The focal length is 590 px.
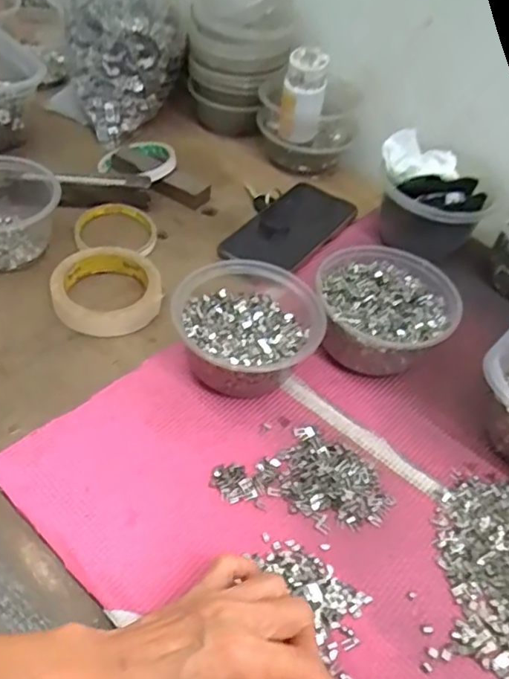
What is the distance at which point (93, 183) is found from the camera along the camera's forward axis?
2.053 ft

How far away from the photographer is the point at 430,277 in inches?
20.91

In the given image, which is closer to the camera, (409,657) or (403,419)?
(409,657)

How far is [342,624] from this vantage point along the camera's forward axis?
0.357 metres

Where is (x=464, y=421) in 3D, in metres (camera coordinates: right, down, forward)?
(0.167, 0.068, 0.492)

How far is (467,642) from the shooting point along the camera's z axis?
1.186 ft

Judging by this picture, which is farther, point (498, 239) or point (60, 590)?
point (498, 239)

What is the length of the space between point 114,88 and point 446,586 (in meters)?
0.622

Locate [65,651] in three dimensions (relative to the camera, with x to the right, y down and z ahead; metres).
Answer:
(-0.095, 0.158, 0.275)

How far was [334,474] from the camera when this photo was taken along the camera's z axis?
0.430 m

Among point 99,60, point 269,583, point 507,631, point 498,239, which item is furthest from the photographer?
point 99,60

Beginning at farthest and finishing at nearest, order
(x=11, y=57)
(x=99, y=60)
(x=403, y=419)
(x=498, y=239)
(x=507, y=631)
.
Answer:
(x=11, y=57)
(x=99, y=60)
(x=498, y=239)
(x=403, y=419)
(x=507, y=631)

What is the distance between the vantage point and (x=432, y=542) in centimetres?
40.8

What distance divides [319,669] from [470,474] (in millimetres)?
210

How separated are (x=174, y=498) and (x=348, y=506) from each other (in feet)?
0.407

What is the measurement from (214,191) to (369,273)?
0.226 meters

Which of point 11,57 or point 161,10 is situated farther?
point 11,57

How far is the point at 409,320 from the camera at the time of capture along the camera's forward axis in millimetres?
509

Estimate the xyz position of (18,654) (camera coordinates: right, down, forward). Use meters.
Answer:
(-0.120, 0.161, 0.273)

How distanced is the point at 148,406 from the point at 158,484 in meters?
0.069

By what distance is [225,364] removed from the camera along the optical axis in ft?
1.425

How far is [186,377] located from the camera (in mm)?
480

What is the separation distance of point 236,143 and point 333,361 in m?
0.385
